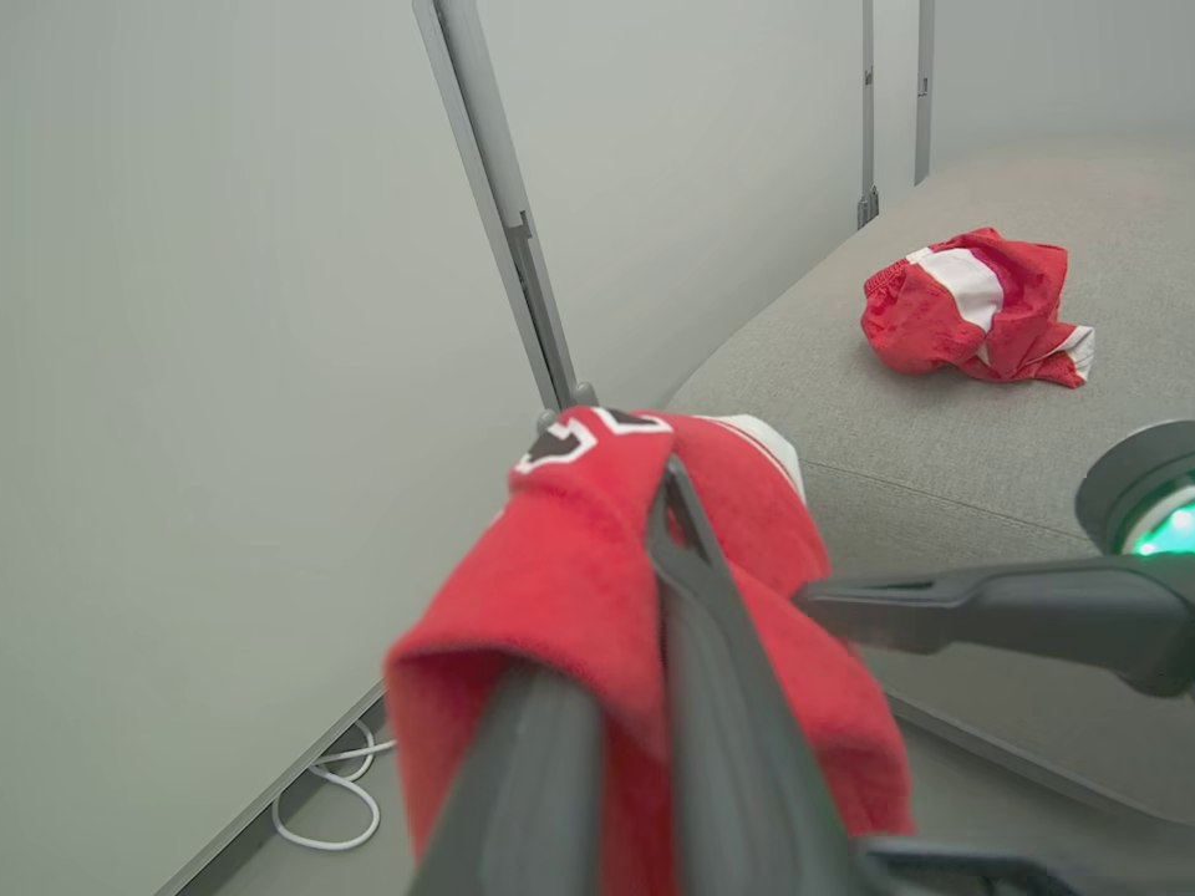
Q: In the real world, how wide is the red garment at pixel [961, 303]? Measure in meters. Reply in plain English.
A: I'd say 0.15 m.
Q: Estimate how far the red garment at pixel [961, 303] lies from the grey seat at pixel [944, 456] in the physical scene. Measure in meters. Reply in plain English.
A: My estimate is 0.12 m.
